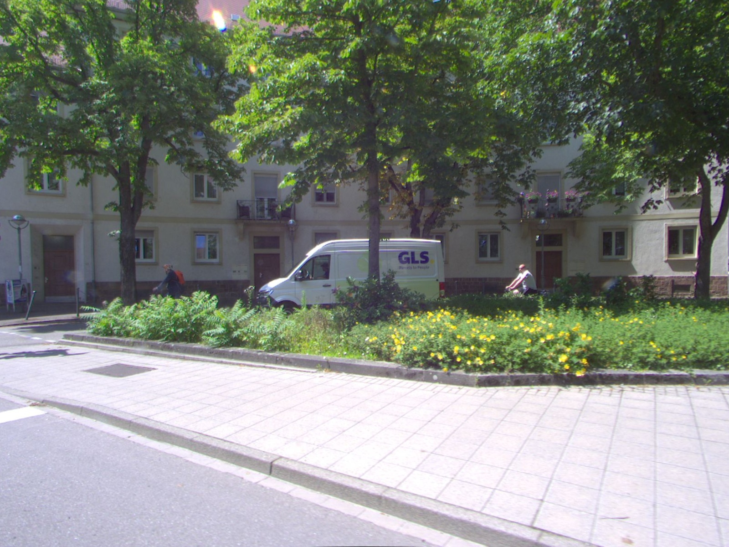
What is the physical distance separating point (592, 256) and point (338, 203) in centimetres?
1376

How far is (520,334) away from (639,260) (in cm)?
2123

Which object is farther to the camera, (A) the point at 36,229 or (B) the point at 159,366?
(A) the point at 36,229

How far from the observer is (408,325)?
22.0ft

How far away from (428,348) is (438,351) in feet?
0.54

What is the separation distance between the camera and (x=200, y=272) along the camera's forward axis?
22.9m

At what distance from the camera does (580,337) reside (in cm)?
552

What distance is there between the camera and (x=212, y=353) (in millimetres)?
7731

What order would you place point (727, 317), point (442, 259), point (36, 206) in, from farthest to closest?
point (36, 206) → point (442, 259) → point (727, 317)

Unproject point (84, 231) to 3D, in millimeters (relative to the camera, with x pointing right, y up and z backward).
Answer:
(-13035, 1869, -20898)

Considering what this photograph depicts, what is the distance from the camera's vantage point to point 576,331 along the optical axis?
17.9 feet

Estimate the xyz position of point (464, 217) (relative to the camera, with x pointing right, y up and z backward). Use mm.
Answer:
(5491, 2950, -24714)

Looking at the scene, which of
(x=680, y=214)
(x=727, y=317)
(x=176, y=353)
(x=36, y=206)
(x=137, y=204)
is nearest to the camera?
(x=727, y=317)

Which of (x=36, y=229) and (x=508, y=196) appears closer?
(x=36, y=229)

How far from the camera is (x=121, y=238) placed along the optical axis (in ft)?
70.6

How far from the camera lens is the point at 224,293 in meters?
23.2

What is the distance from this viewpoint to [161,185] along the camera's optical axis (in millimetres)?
22251

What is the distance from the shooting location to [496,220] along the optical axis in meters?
24.5

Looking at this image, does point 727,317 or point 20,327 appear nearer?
point 727,317

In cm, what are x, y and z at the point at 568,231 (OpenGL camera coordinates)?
(1091, 213, -2387)

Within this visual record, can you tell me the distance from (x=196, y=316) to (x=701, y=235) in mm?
24026

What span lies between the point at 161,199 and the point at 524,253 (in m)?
19.0

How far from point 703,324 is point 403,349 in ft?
14.9
